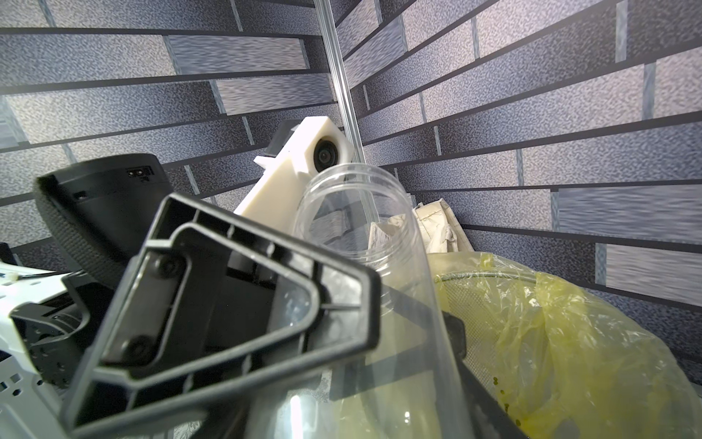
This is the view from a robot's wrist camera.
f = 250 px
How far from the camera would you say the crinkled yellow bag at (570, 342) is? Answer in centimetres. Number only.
24.3
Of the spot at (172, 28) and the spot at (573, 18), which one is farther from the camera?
spot at (172, 28)
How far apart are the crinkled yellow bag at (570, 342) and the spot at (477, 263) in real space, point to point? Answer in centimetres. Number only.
11.7
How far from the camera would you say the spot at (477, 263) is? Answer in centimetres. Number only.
33.2
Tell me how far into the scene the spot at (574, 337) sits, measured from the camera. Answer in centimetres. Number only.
24.0
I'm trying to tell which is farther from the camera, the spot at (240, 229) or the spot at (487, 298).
spot at (487, 298)
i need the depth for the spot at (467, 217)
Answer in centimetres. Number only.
64.8
